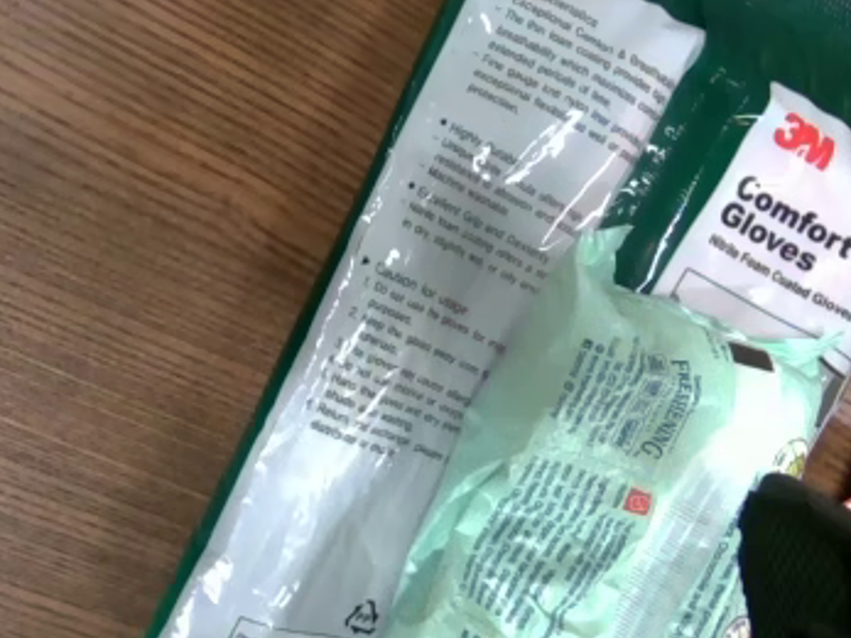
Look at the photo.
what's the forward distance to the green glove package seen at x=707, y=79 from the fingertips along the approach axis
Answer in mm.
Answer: 107
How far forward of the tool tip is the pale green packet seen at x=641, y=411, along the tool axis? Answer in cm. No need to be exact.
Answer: 5
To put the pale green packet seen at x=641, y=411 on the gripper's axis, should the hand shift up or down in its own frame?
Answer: down
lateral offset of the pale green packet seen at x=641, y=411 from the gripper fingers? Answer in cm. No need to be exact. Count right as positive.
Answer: 6
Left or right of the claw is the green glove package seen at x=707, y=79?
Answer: right
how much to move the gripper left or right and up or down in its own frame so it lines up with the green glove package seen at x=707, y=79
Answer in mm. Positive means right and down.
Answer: 85, -26
